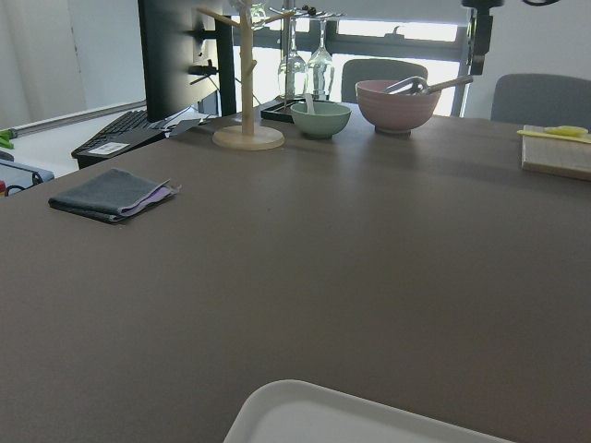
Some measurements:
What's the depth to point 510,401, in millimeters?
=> 319 mm
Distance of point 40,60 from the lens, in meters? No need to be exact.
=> 2.23 m
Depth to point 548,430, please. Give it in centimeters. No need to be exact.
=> 30 cm
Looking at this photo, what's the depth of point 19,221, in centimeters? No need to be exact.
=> 54 cm
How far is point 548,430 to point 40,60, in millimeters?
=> 2645 mm
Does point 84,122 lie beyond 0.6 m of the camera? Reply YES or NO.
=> YES
